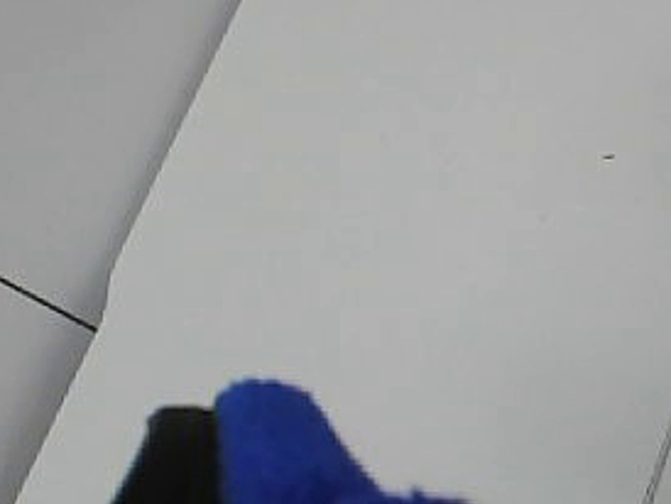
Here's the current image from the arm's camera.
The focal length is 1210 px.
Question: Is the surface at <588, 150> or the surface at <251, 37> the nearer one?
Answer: surface at <588, 150>

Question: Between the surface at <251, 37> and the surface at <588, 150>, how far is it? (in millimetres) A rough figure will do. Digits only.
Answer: 464

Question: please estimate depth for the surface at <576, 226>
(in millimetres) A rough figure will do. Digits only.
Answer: 718

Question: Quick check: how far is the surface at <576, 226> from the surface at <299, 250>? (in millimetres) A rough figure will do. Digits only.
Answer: 246

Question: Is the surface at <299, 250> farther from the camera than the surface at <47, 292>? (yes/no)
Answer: No.

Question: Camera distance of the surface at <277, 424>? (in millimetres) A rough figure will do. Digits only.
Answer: 112

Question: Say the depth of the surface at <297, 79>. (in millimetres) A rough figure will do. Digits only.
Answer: 1021

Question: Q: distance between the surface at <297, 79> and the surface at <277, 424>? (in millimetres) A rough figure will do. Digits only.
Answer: 924

